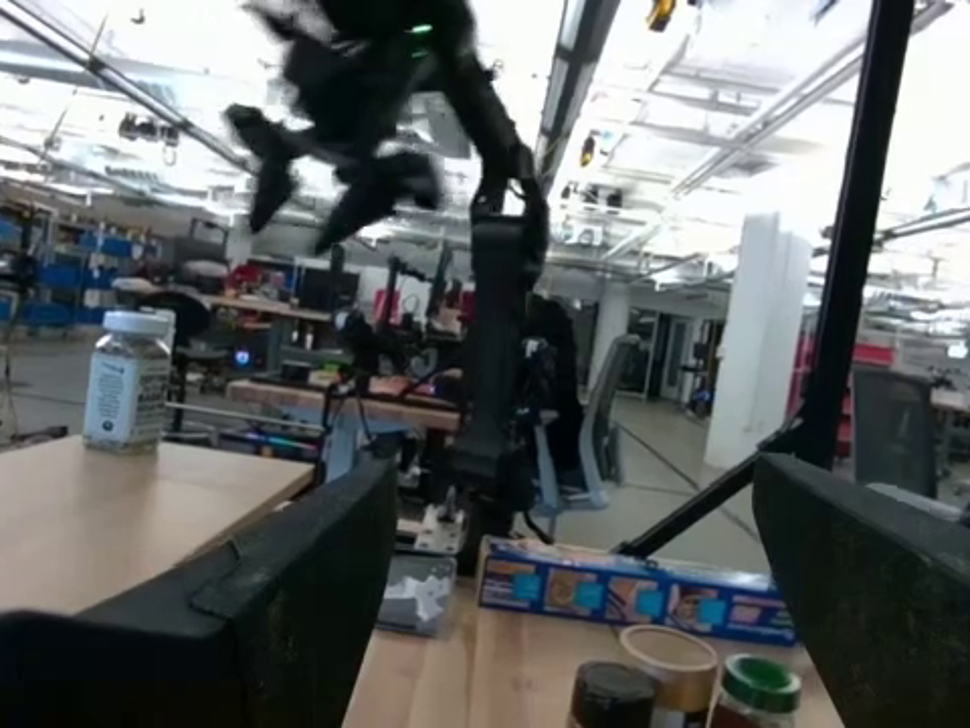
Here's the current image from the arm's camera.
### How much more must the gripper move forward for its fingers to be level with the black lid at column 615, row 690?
0.169m or so.

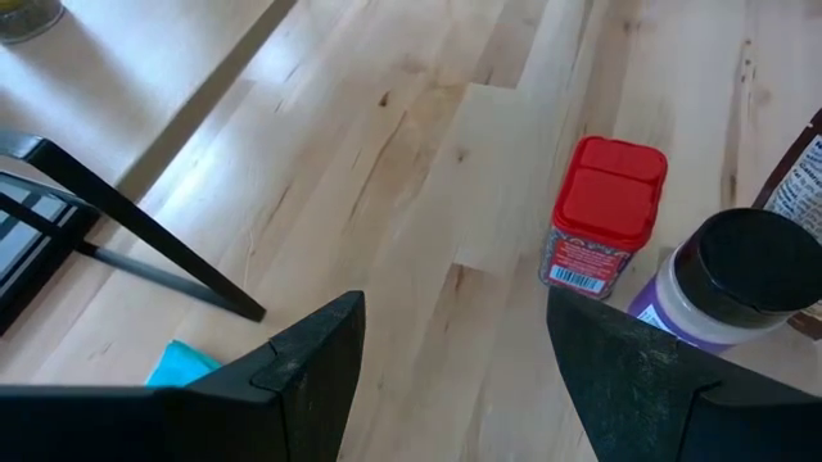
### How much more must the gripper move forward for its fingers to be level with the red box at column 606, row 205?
0.104m or so.

